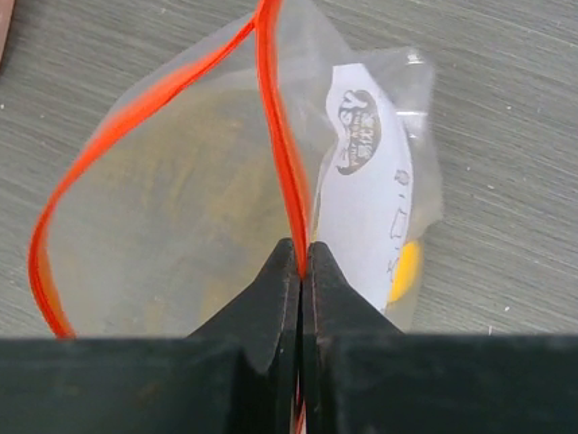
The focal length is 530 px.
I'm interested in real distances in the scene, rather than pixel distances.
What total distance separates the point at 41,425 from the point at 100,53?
453 mm

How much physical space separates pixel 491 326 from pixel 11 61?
0.440 metres

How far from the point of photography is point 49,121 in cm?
43.5

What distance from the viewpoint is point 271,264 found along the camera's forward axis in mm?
122

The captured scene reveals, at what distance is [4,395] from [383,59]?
411 mm

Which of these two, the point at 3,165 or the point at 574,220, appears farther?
the point at 3,165

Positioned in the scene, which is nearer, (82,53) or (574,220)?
(574,220)

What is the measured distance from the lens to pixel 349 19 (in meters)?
0.418

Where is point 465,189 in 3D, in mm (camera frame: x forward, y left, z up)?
(399, -135, 21)

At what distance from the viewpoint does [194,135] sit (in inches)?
15.82

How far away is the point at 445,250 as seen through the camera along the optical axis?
1.300 feet

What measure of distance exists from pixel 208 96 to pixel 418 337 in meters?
0.389

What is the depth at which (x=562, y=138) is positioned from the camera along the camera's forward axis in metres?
0.394

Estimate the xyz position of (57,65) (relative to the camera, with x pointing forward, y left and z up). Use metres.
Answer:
(0.439, 0.192, 0.126)

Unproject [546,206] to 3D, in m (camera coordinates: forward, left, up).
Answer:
(0.392, -0.195, 0.008)

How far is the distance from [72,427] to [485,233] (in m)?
0.397

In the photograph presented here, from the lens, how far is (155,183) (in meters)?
0.404

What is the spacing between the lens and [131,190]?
1.331 feet

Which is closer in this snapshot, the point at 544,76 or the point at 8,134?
the point at 544,76

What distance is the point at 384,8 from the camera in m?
0.416

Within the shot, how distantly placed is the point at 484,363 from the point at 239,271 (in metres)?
0.366
